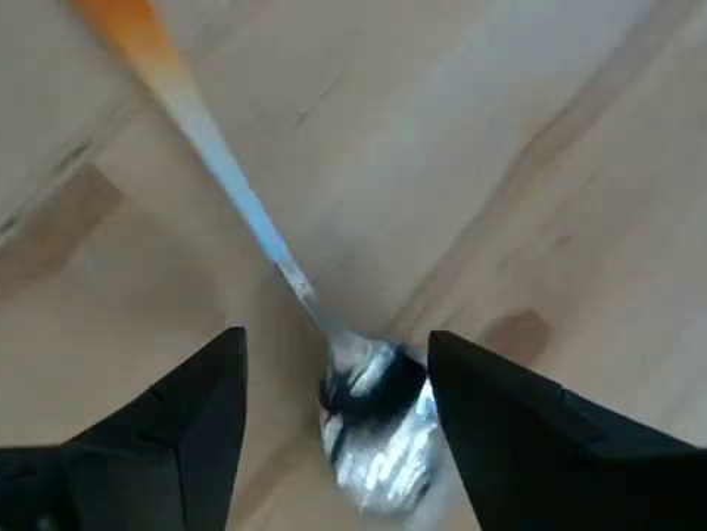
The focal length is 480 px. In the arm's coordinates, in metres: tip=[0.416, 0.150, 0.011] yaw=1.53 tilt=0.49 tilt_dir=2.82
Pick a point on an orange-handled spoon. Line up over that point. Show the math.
Orange-handled spoon: at (373, 401)
Spot straight below the gripper: (341, 345)
Error right in the image ≈ 0.008 m
Error up in the image ≈ -0.014 m
Image right, in the arm's axes = (cos(yaw), sin(yaw)) = (cos(1.53), sin(1.53)) = (0.041, 0.999)
Image up, in the arm's axes = (-sin(yaw), cos(yaw)) = (-0.999, 0.041)
Move = error right * image right + error up * image up = 0.008 * (0.041, 0.999) + (-0.014) * (-0.999, 0.041) = (0.014, 0.007) m
Goal = tip + move = (0.416, 0.150) + (0.014, 0.007) = (0.430, 0.157) m
Length of the move = sqrt(0.014^2 + 0.007^2) = 0.016 m
Lined up already (within 0.02 m)? 0.016 < 0.02, so yes
